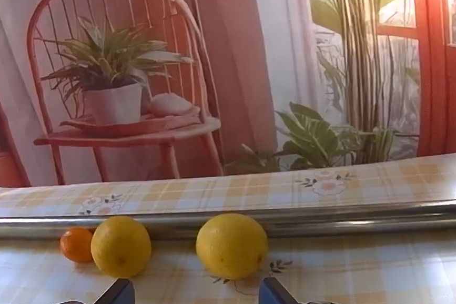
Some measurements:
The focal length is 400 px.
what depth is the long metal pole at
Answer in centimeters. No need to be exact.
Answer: 34 centimeters
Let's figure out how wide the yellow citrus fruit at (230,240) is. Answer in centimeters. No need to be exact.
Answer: 6 centimeters
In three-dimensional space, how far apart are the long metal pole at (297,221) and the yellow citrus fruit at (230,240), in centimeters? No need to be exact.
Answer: 8 centimeters
